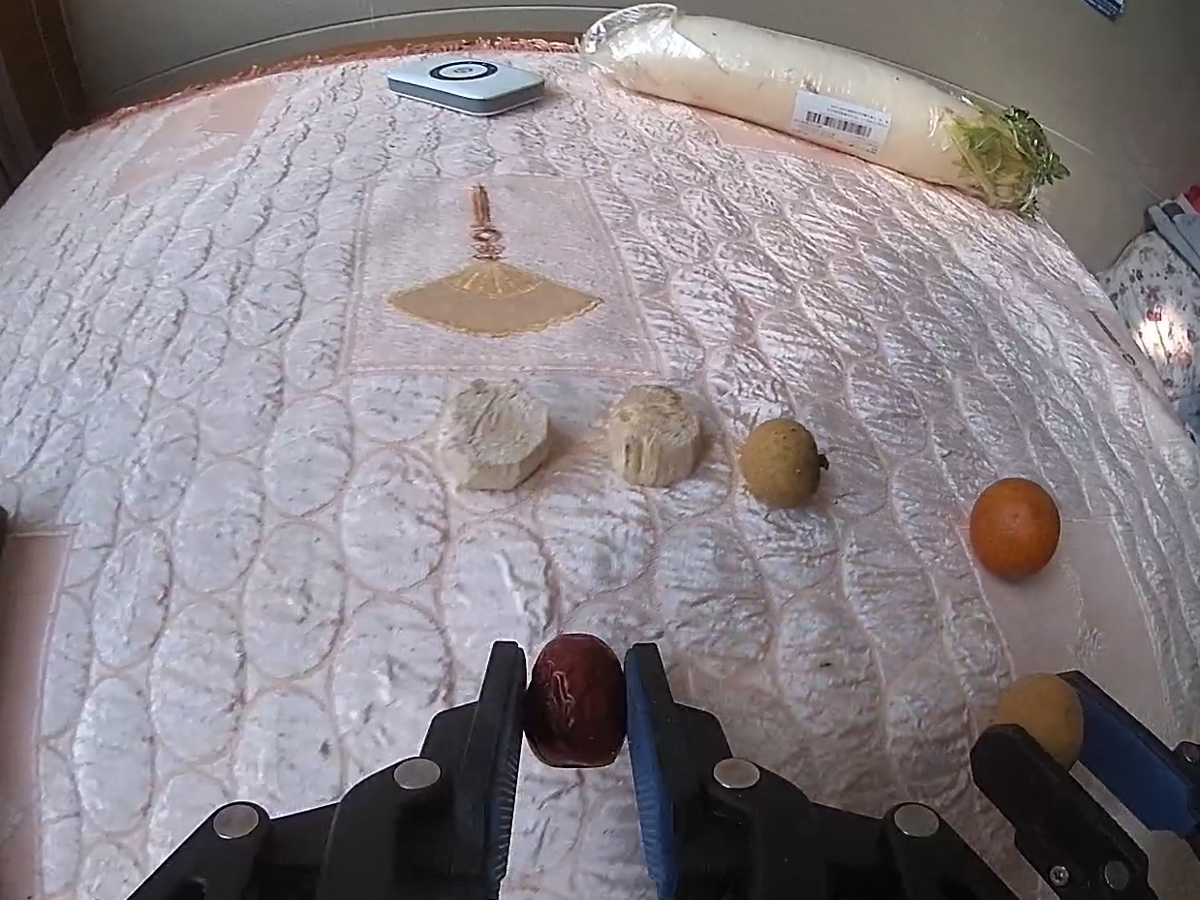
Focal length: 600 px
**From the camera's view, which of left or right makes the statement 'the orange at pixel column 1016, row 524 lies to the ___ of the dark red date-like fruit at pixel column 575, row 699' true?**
right

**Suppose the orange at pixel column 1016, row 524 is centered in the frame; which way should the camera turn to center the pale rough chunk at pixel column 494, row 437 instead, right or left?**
left

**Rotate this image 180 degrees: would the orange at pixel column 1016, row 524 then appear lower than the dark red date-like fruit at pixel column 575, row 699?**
yes

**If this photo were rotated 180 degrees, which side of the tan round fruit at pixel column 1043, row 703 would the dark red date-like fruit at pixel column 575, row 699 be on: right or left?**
right

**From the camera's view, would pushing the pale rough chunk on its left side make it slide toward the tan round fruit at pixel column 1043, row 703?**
yes

